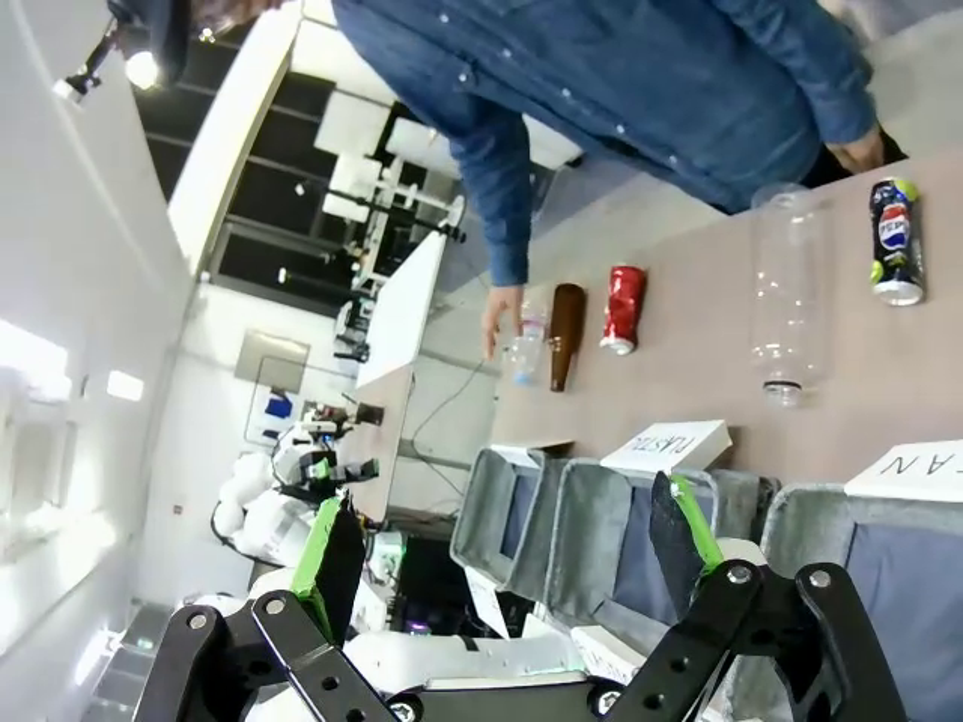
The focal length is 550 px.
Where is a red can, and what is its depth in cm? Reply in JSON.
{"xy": [622, 309], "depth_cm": 79.4}
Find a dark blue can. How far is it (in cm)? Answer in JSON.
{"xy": [894, 241], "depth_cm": 38.3}
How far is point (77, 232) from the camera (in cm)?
225.1
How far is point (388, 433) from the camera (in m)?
2.028
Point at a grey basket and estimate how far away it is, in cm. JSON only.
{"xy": [807, 521], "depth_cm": 41.1}
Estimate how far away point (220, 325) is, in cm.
524.7
